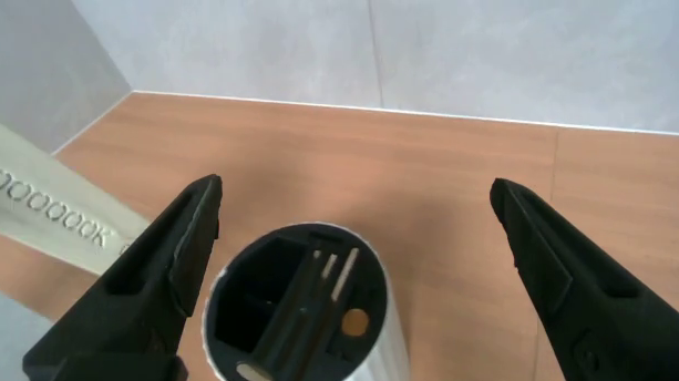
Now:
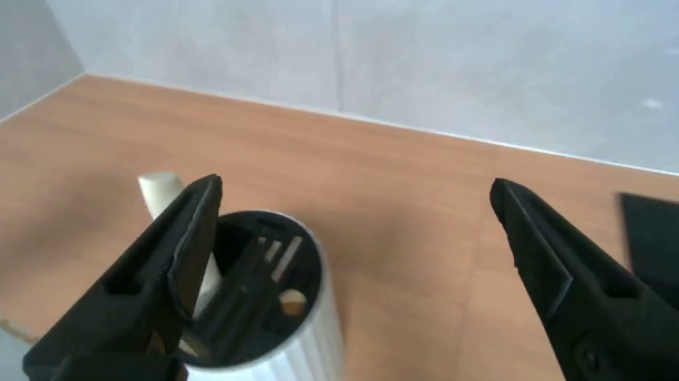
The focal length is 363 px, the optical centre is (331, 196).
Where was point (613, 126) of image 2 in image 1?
out of view
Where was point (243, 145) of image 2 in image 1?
[285, 150]
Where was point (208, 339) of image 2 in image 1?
[270, 365]
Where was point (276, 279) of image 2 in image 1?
[335, 298]
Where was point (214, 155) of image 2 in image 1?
[258, 162]
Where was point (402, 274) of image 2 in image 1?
[464, 276]
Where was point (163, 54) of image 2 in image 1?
[202, 67]
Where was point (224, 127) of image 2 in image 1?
[265, 134]
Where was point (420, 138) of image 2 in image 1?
[471, 128]
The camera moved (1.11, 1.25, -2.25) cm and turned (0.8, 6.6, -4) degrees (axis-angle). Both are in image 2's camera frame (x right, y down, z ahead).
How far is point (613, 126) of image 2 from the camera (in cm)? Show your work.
Match in image 1: out of view, so can't triangulate
Depth: about 57.6 cm
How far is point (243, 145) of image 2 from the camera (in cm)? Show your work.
Match in image 1: (285, 150)
Lens distortion: small
With the camera's turn undone = (285, 150) rotated by (-0.8, -6.6, 4) degrees = (245, 150)
Parallax in y = 150 - 145 = 5 px, too small to triangulate
Depth: about 78.4 cm
